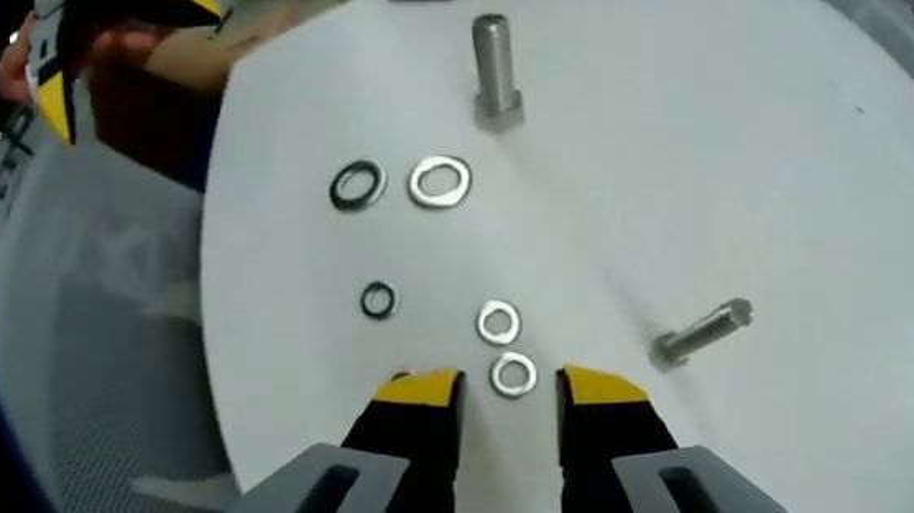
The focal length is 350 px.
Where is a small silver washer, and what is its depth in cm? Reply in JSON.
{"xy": [444, 201], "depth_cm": 17.7}
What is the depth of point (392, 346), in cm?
14.0
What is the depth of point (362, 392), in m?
0.129
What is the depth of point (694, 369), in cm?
12.1
